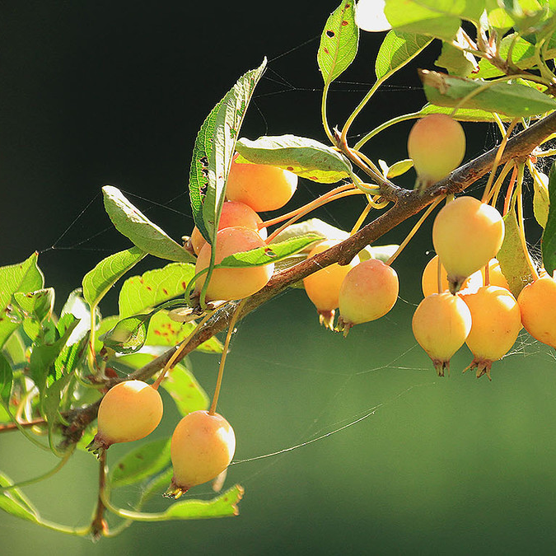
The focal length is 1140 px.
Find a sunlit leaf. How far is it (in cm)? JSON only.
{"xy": [296, 156], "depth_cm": 27.5}
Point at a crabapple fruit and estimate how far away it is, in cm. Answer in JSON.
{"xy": [465, 237], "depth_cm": 25.6}
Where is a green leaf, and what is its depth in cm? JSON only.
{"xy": [217, 151], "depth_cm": 26.2}
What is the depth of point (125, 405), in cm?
28.5
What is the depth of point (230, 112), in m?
0.264
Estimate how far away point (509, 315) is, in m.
0.278
